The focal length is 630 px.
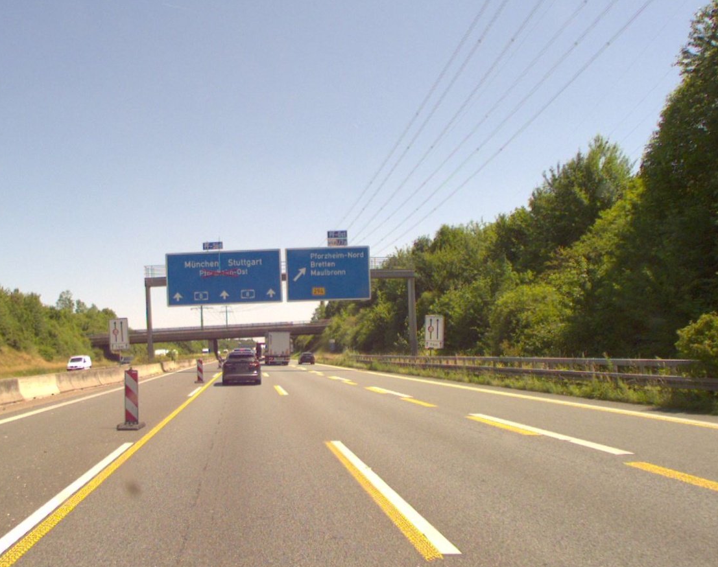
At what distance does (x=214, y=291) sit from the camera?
162ft

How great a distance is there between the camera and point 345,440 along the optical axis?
10684 millimetres

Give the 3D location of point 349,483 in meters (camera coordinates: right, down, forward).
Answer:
(-0.16, 2.28, 7.15)

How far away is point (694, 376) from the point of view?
17.1 metres

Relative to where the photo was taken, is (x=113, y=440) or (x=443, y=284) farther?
(x=443, y=284)

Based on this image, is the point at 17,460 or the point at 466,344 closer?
the point at 17,460

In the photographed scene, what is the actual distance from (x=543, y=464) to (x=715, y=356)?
31.4ft

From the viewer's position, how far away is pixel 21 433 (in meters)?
11.1

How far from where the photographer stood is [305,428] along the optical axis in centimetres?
1242

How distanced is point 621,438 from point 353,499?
6791 mm

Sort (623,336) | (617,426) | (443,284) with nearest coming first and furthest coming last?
(617,426) < (623,336) < (443,284)

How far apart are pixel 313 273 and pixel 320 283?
0.95 m

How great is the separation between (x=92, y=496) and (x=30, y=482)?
47.0 inches

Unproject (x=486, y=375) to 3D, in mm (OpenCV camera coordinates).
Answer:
(5531, 4299, 30647)

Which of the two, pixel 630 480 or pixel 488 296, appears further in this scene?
pixel 488 296

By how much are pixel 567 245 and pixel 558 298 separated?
31.9 feet

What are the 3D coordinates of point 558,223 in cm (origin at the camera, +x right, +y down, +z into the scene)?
(1219, -361, 4492)

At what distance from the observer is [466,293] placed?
164 ft

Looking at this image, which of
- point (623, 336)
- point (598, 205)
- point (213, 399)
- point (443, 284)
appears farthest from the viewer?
point (443, 284)

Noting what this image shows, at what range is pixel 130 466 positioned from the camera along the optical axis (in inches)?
306

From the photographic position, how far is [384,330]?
2832 inches

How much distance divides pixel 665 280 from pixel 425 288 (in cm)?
3980

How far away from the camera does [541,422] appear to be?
46.1 feet
